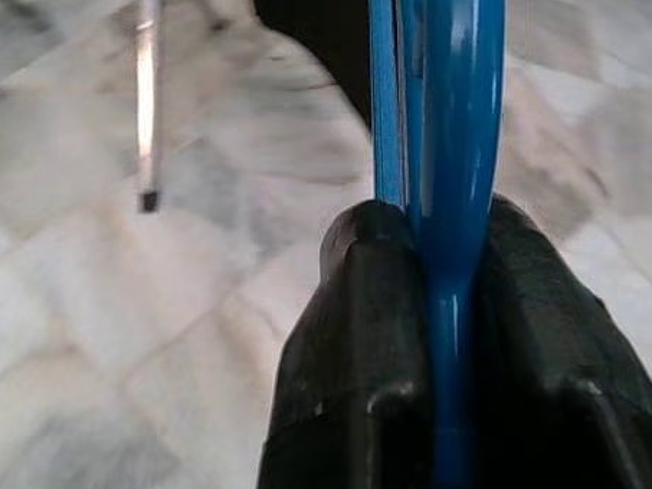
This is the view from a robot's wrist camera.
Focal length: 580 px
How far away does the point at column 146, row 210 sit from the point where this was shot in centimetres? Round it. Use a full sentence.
The point at column 146, row 210 sits 94 cm from the camera.
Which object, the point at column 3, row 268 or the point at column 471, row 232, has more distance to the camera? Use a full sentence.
For the point at column 3, row 268 versus the point at column 471, row 232, the deeper object is the point at column 3, row 268.
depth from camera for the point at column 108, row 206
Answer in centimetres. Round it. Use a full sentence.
The distance between the lens and the point at column 108, row 206 is 94 cm.
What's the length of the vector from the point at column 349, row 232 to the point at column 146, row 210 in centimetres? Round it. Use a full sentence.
The 3D distance between the point at column 349, row 232 and the point at column 146, row 210 comes to 91 cm.
